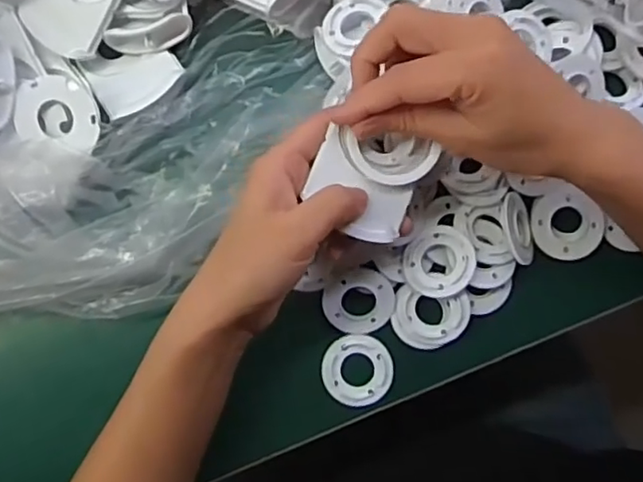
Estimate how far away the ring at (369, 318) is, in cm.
37.3
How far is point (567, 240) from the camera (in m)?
0.38
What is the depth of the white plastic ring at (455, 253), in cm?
36.2
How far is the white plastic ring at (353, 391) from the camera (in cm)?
37.4
